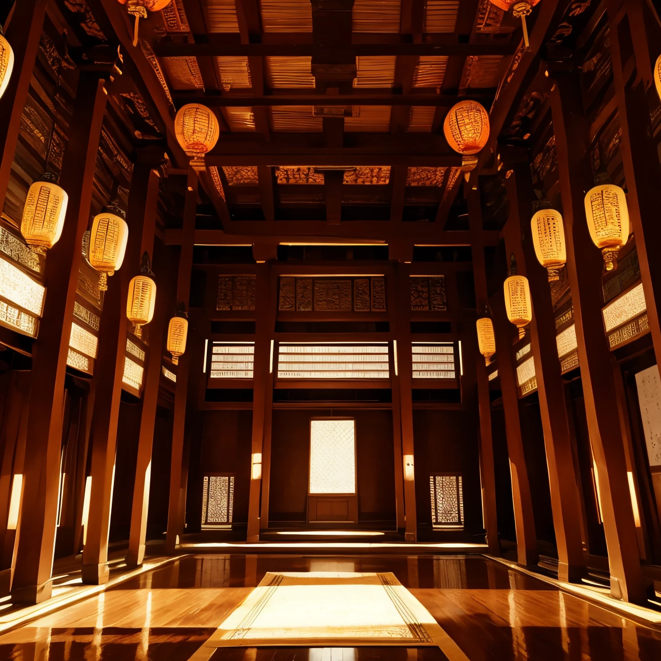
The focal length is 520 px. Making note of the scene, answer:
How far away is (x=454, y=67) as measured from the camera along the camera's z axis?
17.5 ft

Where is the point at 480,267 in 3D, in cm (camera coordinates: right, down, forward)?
(185, -78, 647)

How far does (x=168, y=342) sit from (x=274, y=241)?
2255mm

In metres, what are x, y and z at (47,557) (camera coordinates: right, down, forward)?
(-2.00, 1.60, 3.65)

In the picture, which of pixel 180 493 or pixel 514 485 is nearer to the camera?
pixel 514 485

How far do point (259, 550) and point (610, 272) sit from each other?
197 inches

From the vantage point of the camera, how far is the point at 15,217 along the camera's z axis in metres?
4.35

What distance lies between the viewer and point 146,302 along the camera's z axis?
512 centimetres

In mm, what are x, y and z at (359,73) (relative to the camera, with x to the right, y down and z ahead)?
(305, -2703, 5598)

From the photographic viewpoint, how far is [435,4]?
4781mm

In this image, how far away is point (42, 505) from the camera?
12.1 ft

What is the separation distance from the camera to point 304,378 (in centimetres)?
830

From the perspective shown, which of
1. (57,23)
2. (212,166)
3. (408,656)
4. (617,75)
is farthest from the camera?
(212,166)

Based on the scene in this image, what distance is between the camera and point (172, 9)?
472 centimetres

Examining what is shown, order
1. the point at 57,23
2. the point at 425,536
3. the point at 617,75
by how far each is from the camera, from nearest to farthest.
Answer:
the point at 617,75 < the point at 57,23 < the point at 425,536

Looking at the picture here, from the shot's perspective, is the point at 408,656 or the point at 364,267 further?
the point at 364,267

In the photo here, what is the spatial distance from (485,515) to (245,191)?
5.52 meters

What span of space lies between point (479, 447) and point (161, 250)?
18.4 ft

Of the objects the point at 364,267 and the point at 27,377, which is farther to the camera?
the point at 364,267

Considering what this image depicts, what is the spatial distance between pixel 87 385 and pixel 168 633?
12.1ft

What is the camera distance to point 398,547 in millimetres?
6385

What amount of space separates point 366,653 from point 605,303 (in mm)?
3892

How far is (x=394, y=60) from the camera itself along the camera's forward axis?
5.41m
